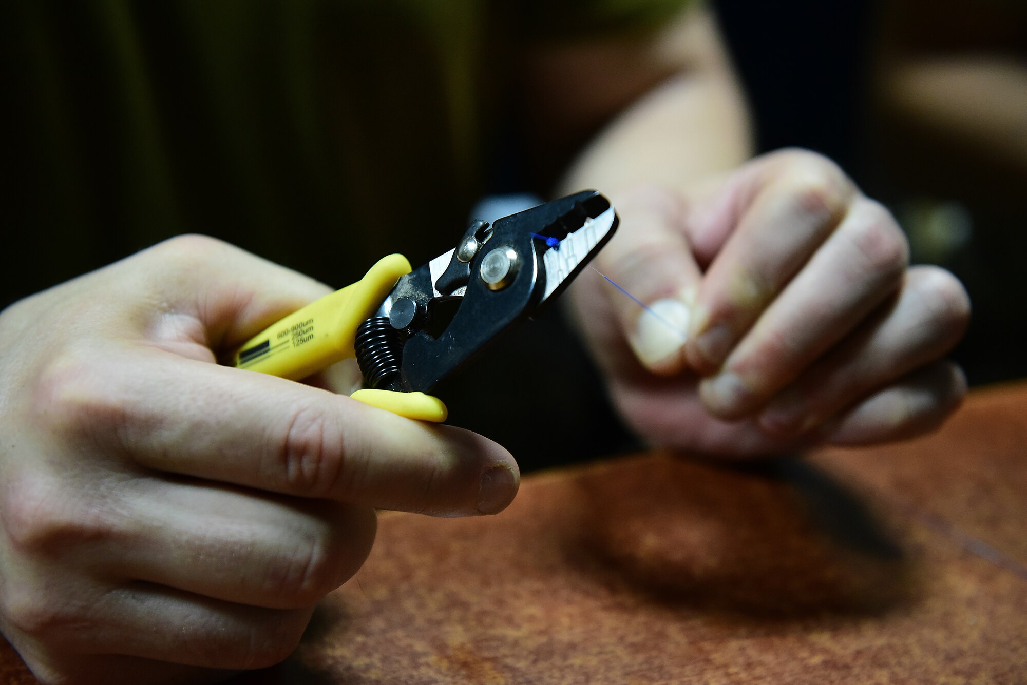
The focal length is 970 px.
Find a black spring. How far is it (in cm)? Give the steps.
Location: (378, 351)
Edges: (376, 317), (379, 385)
Apparent size = sqrt((379 - 376)**2 + (385 - 317)**2) = 68 px
Actual size ~ 1.5 cm
Distance = focal length * actual size / apparent size = 970 * 1.5 / 68 = 21.4 cm
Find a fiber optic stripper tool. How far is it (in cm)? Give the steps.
Location: (438, 305)
Edges: (238, 366), (614, 221)
Apparent size = sqrt((614 - 238)**2 + (366 - 221)**2) = 403 px
Actual size ~ 9.0 cm
Distance = focal length * actual size / apparent size = 970 * 9.0 / 403 = 21.7 cm
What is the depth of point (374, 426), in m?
0.203
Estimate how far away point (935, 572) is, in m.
0.296
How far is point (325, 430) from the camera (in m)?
0.197
